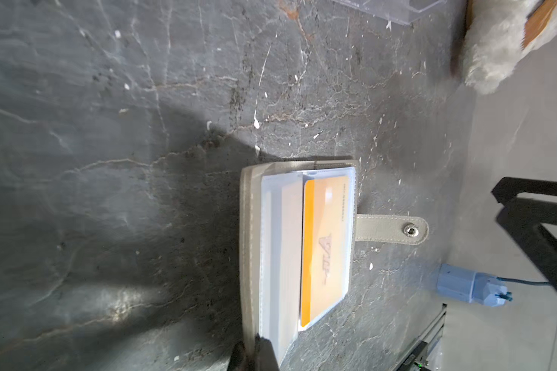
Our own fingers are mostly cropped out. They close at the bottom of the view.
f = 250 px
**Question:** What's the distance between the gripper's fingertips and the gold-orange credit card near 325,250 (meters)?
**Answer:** 0.087 m

